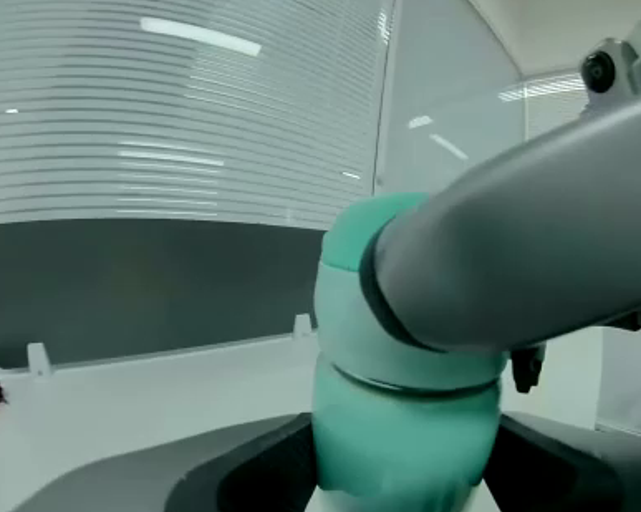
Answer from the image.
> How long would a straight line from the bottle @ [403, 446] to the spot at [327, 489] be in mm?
Roughly 43mm in a straight line.
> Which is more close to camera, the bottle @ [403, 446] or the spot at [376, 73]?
The bottle @ [403, 446] is closer.
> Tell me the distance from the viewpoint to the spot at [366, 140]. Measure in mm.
I'd say 693mm.
